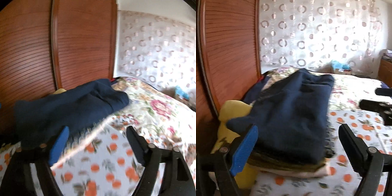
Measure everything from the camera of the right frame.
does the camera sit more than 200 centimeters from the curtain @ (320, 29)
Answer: No.
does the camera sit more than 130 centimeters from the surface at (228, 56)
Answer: No.
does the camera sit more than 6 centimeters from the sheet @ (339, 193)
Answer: Yes.
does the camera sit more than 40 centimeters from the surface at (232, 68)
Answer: Yes.
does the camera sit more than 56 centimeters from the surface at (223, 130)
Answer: No.
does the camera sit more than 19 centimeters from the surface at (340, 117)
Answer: Yes.
